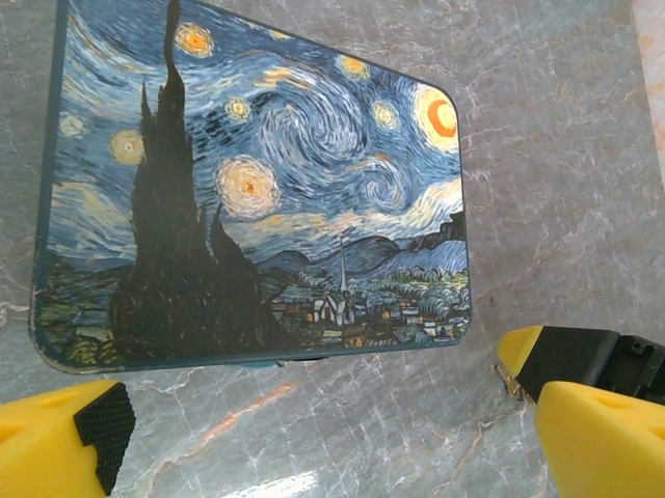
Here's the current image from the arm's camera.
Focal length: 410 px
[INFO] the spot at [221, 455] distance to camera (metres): 0.199
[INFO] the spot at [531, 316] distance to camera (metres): 0.337
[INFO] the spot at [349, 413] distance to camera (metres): 0.238
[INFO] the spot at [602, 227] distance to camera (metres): 0.419
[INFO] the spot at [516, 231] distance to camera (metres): 0.344
